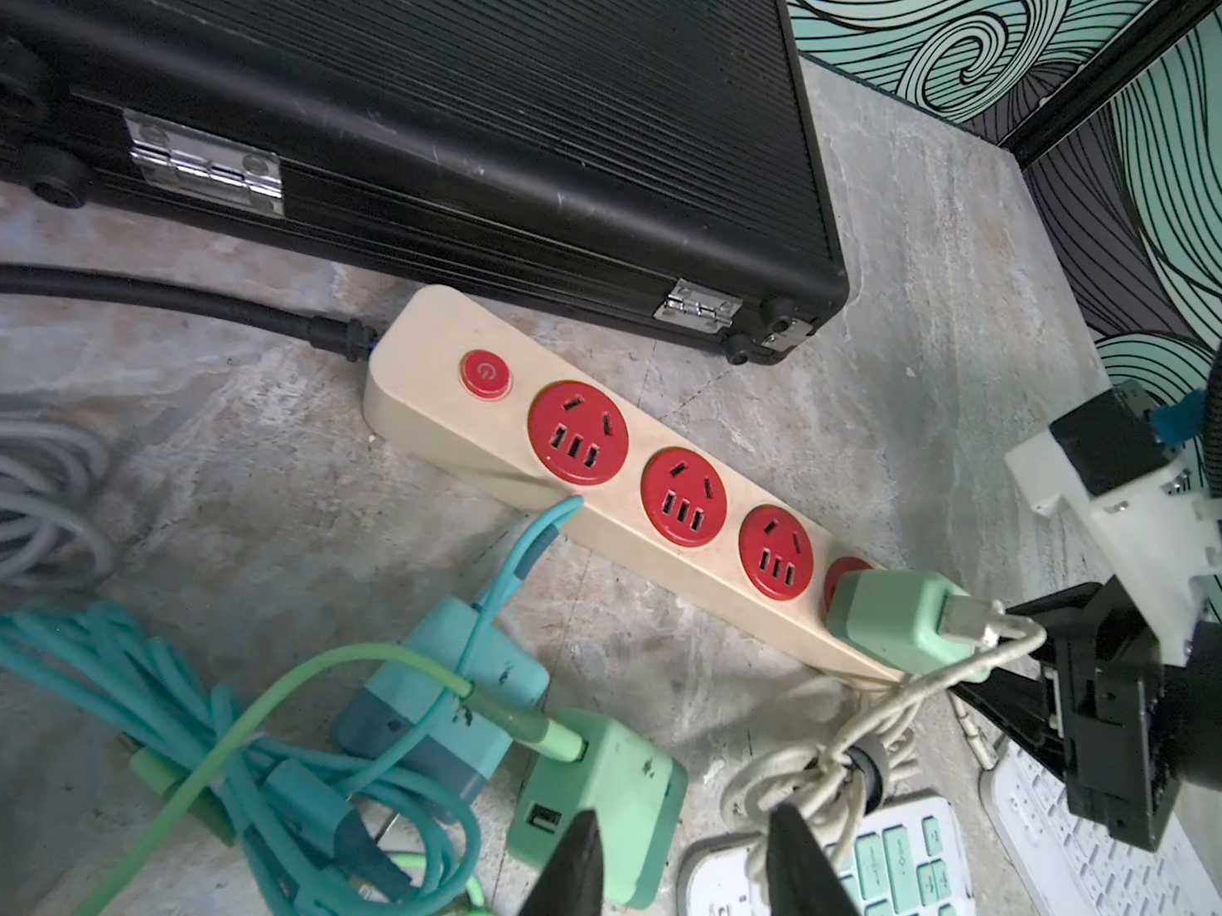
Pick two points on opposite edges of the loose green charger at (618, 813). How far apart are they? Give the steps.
True size ≈ 4.8 cm
Edge pixels: (531, 774), (672, 838)
Apparent size = √((672 − 531)² + (838 − 774)²) = 155 px
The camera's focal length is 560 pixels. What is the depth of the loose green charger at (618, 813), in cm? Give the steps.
Distance = focal length × true size ÷ apparent size = 560 × 4.8 ÷ 155 = 17.3 cm
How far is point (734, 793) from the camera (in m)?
0.21
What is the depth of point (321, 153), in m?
0.16
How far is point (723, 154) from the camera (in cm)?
23.2
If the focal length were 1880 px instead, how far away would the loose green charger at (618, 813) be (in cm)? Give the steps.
Distance = focal length × true size ÷ apparent size = 1880 × 4.8 ÷ 155 = 58.2 cm
